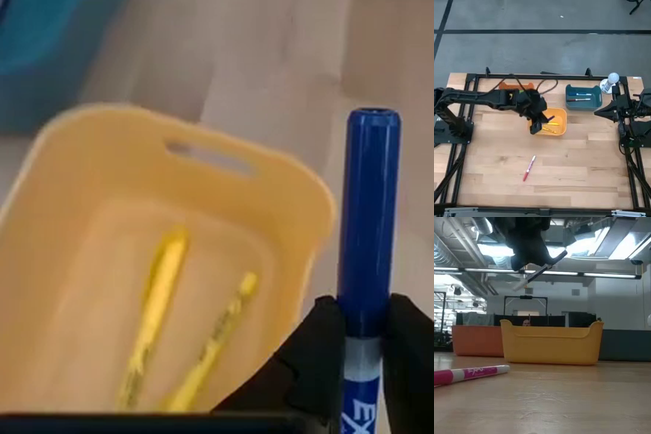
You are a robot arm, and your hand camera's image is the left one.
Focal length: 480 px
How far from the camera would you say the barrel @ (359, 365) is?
0.097 m

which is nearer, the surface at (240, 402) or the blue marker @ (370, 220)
The surface at (240, 402)

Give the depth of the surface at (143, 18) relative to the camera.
0.367 m

